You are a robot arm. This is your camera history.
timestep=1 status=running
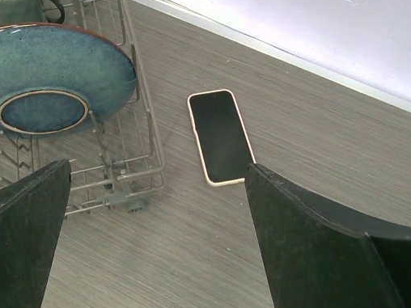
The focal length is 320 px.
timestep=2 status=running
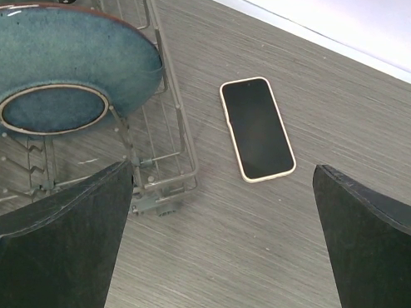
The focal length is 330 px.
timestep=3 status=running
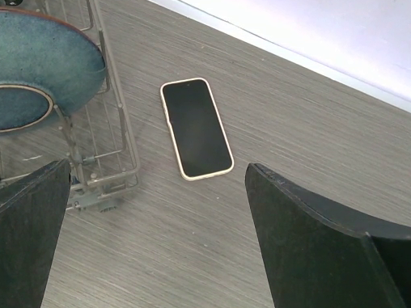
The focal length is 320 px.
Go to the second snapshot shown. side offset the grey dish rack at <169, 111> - 80 millimeters left
